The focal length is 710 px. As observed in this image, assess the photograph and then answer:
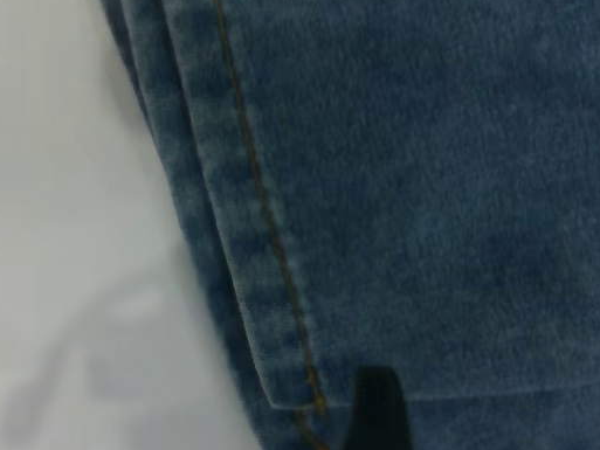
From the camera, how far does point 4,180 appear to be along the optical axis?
16.0 cm

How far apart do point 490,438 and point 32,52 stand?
0.132 metres

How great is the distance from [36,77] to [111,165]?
2.5cm

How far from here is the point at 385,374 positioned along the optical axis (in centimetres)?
11.8

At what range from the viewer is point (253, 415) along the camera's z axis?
16.0 centimetres

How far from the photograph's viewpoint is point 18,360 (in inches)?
6.38

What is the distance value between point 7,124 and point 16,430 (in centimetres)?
6.9

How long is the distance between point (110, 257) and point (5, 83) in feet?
0.145

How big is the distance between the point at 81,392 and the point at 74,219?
1.55 inches

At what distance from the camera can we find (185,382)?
0.162 meters

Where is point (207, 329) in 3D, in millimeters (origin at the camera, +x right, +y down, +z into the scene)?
(-21, 24, 162)

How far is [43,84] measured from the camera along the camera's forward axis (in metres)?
0.160

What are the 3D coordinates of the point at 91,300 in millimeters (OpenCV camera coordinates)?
(-47, 17, 161)

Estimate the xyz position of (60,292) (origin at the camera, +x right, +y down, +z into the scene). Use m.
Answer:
(-0.054, 0.015, 0.161)

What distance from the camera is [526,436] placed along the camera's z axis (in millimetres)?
158

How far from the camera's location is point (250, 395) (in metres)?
0.160

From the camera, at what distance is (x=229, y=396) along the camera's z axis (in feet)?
0.531

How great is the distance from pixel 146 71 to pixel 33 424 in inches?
3.28
